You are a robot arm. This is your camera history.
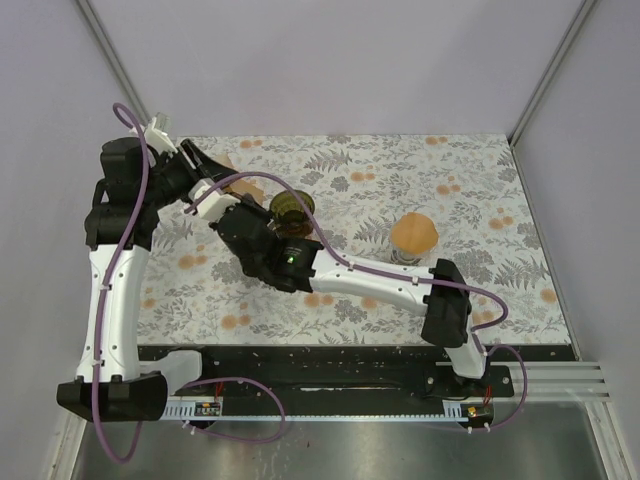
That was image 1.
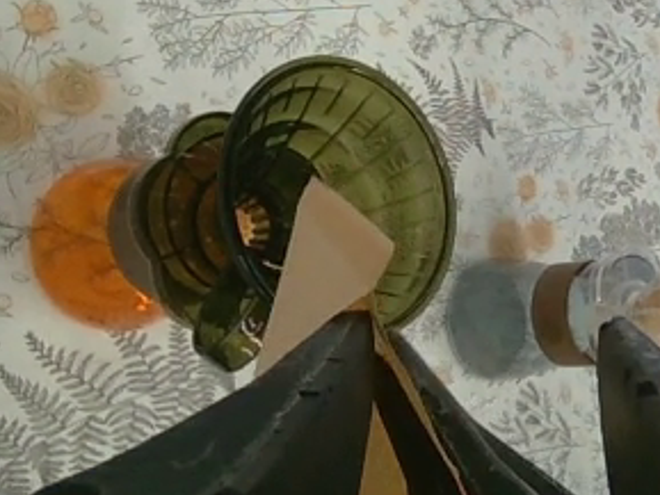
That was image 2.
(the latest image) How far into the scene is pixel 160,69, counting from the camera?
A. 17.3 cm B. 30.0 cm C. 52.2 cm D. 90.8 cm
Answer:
C. 52.2 cm
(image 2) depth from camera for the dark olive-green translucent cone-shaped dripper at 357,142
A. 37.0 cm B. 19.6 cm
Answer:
A. 37.0 cm
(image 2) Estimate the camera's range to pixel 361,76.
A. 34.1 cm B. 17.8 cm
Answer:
A. 34.1 cm
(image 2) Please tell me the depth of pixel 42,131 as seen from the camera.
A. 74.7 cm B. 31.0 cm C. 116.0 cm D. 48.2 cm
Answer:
D. 48.2 cm
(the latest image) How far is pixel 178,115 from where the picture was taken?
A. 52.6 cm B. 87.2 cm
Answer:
A. 52.6 cm
